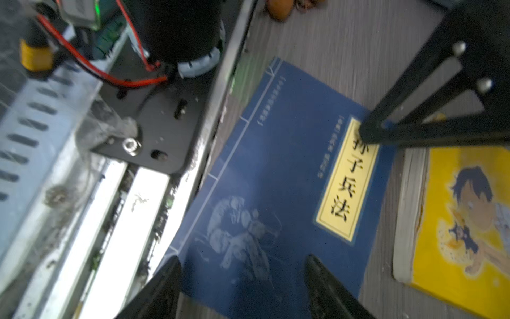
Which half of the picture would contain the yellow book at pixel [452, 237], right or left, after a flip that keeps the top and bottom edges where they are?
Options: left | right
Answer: left
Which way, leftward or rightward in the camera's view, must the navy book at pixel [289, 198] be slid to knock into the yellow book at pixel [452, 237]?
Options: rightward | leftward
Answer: rightward
